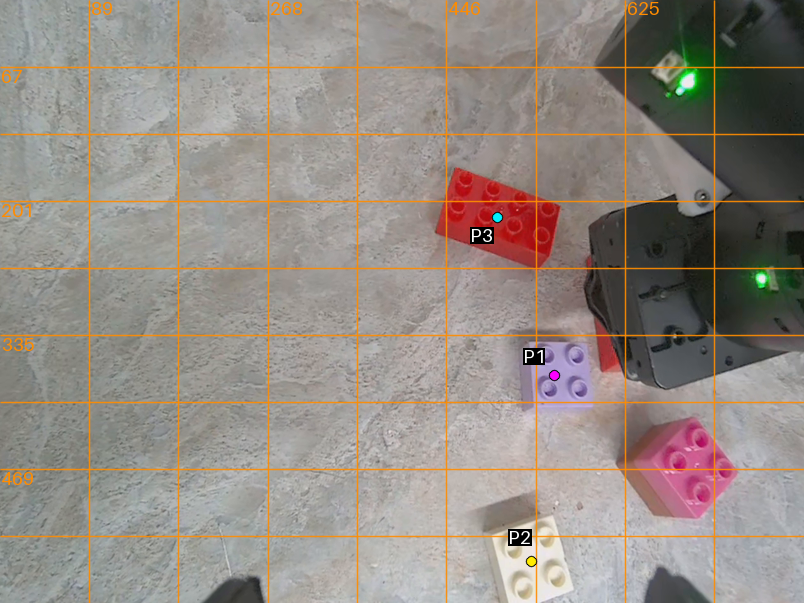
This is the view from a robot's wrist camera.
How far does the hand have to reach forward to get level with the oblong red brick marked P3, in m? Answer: 0.212 metres
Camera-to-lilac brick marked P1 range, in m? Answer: 0.271 metres
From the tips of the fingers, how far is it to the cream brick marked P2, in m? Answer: 0.169 metres
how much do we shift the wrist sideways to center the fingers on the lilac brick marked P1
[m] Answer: right 0.048 metres
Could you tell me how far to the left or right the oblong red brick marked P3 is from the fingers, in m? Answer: right 0.021 metres
